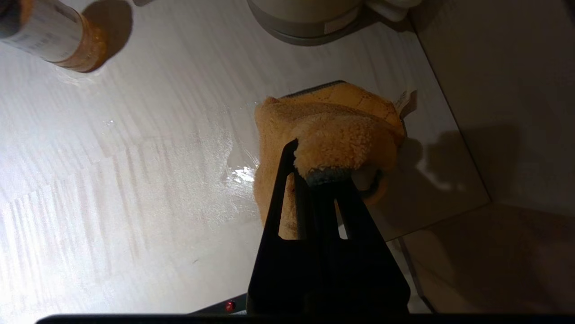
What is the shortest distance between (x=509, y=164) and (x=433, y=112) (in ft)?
0.28

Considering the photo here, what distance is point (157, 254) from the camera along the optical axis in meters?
0.33

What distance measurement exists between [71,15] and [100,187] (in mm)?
184

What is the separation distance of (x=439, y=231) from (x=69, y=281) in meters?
0.42

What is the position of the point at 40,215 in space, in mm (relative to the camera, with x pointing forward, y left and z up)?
(348, 298, -62)

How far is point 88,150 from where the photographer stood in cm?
34.3

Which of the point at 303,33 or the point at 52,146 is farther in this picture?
the point at 52,146

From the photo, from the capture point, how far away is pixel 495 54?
198 mm

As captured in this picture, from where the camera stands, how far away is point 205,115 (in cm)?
32.5

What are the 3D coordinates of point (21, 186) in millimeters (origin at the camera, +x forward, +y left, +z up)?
(352, 324, -28)

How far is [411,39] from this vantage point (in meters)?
0.29

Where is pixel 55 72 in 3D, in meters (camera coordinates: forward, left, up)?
(0.352, 0.282, 0.111)

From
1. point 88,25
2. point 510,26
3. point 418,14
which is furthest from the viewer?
point 88,25

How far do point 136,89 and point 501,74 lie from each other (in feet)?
1.16

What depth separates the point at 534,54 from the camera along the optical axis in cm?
16.9

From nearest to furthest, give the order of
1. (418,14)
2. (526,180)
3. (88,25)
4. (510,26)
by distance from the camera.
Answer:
(510,26), (526,180), (418,14), (88,25)

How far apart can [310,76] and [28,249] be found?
1.287 ft

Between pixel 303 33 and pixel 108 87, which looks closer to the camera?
pixel 303 33

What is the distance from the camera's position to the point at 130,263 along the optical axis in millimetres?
331

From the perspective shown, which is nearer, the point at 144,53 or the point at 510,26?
the point at 510,26

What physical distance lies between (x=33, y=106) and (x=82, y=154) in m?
0.09

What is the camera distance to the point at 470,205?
28.7 cm

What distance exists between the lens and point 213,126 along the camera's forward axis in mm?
324
